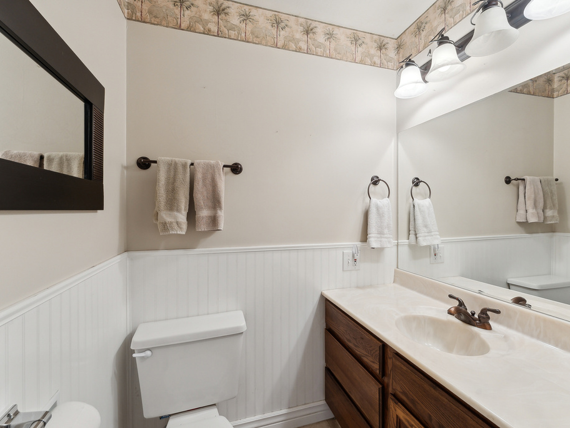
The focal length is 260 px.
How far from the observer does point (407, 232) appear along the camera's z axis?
171 centimetres

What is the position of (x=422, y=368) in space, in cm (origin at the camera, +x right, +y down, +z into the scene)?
(44, 49, 83)

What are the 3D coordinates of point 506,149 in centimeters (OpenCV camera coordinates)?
(98, -28, 114)

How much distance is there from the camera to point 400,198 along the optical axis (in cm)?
172

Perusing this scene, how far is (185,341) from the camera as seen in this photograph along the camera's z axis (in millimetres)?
1213

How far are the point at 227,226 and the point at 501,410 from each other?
125 centimetres

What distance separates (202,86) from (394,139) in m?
1.23

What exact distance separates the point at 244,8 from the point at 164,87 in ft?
2.08

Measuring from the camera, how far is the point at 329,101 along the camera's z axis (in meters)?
1.61

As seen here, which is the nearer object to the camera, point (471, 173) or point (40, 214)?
point (40, 214)

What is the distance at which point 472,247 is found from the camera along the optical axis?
1.33 meters

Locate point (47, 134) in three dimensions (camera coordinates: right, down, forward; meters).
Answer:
(-0.58, -0.19, 0.67)

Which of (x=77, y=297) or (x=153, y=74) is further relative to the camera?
(x=153, y=74)

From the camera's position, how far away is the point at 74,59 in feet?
2.55

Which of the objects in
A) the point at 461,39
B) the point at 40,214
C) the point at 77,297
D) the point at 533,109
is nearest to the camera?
the point at 40,214

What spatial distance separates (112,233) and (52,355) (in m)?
0.54

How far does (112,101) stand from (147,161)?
11.3 inches

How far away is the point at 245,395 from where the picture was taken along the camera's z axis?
148cm

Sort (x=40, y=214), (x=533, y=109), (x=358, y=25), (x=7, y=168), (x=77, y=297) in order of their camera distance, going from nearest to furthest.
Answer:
(x=7, y=168) < (x=40, y=214) < (x=77, y=297) < (x=533, y=109) < (x=358, y=25)

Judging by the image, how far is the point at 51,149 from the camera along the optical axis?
2.27 ft

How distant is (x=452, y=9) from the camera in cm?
135

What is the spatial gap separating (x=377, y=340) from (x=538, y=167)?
945 millimetres
